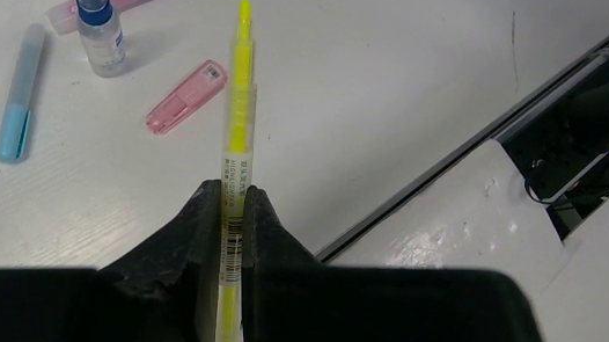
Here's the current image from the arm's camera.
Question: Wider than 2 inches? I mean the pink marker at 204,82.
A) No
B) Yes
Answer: A)

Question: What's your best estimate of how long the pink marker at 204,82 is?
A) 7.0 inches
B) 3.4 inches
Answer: B)

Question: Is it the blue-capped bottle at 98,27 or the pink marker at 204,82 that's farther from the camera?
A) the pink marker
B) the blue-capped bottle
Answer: A)

